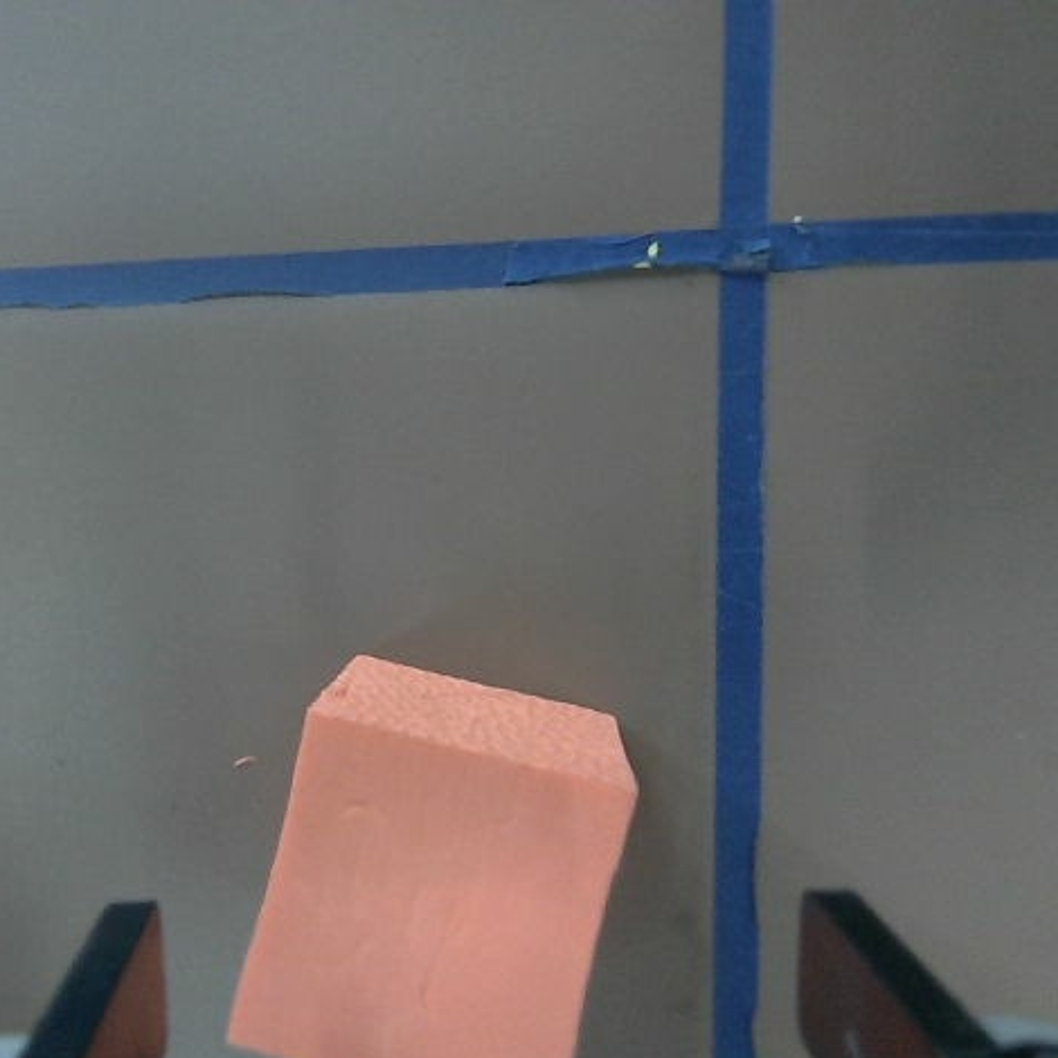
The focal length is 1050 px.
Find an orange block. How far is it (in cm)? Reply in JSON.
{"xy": [460, 816], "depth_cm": 17.6}
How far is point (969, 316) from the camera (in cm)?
21.6
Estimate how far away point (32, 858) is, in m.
0.248
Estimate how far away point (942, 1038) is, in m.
0.110
